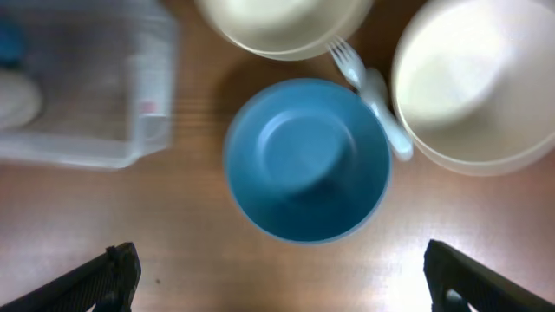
[request] If the hand sits mid-frame, which side of it, right or left, has less room to spare because of the container at [101, 56]?
[reply] Left.
[request] If arms enter from the left and right edges of the photo and the nearer arm always does the grasp, should the left arm take the container at [101, 56]?
[reply] Yes.
